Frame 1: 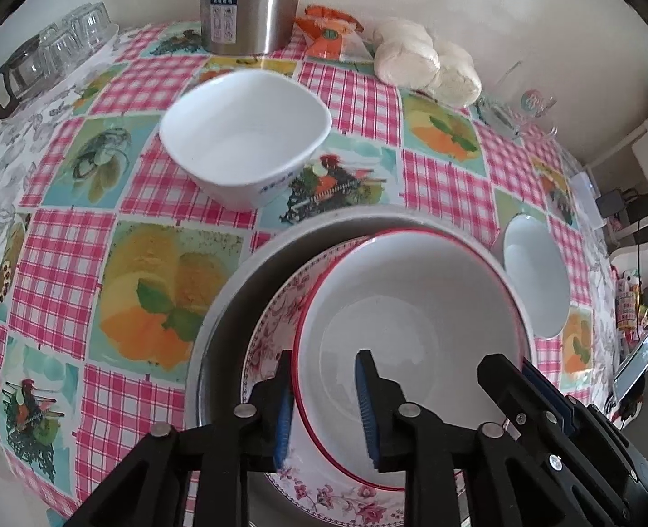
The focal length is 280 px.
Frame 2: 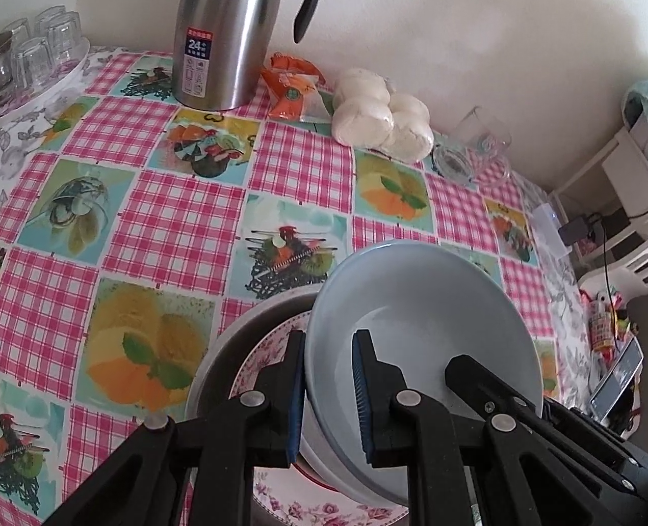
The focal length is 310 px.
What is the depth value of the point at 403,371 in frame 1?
~14.4 cm
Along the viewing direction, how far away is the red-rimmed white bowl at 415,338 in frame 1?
~14.8 cm
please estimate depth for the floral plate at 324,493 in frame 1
~12.0 cm
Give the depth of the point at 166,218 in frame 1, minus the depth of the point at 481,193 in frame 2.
-28.9 cm
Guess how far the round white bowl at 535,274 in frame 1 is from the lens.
~22.4 cm
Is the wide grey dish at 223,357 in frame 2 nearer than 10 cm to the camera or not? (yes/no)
no
